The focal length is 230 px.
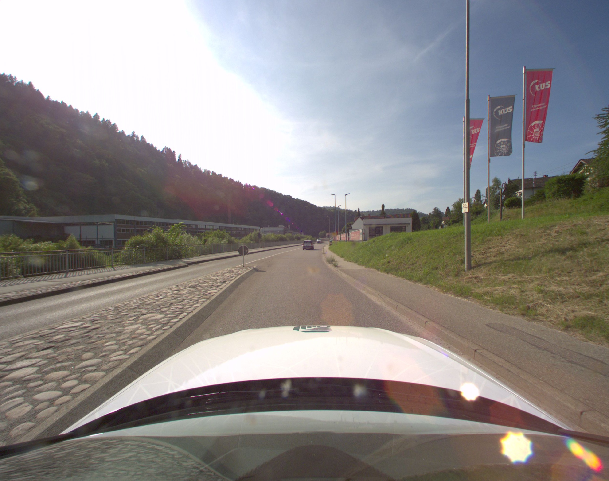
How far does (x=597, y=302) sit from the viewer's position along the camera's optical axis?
341cm

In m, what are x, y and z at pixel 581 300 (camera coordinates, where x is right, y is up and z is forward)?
(4.24, -0.95, 3.55)

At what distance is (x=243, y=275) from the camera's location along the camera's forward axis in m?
9.86

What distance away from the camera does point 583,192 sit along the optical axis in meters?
38.5

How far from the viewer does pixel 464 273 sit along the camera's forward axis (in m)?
6.05

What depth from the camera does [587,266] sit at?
4.17 metres

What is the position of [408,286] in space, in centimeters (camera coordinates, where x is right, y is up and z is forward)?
(287, -135, 654)

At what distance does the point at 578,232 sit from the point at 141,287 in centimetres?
1317

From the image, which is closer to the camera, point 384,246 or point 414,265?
point 414,265

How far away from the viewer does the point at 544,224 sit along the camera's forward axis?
6124 mm

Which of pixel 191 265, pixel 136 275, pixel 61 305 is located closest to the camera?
pixel 61 305

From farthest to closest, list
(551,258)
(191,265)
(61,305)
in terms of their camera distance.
(191,265), (61,305), (551,258)

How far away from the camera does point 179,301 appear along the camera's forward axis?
546 centimetres

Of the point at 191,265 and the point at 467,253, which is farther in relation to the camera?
the point at 191,265

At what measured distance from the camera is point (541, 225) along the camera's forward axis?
6.18m

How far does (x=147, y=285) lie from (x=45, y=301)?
2774 millimetres

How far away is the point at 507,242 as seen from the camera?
6.35 meters

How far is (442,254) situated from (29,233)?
102 metres

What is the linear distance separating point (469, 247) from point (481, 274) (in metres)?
2.04

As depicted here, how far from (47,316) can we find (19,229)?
93661mm

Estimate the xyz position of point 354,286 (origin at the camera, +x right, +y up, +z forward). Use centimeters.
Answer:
(149, -153, 751)

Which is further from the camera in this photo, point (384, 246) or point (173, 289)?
point (384, 246)

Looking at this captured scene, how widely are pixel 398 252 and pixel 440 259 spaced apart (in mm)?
3296
